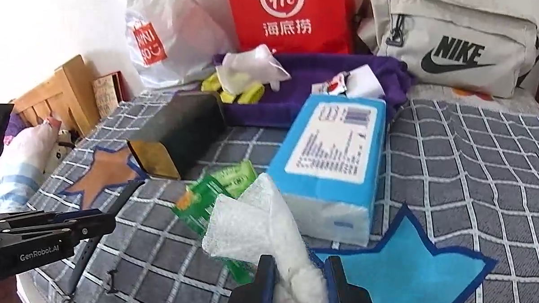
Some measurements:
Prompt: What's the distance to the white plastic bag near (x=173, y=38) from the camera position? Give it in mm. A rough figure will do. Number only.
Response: 434

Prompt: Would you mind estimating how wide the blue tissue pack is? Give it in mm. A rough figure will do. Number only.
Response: 90

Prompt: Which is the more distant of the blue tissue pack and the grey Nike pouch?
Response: grey Nike pouch

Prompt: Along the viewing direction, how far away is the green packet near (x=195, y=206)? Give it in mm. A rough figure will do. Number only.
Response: 253

